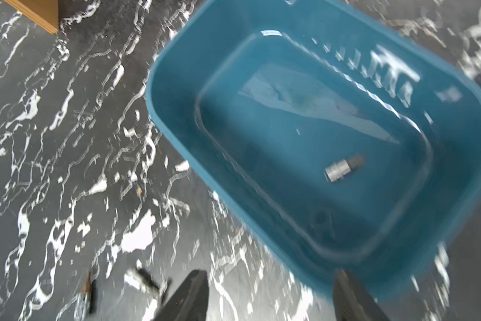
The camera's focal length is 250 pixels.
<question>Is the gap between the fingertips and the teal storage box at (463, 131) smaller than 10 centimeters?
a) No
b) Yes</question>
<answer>a)</answer>
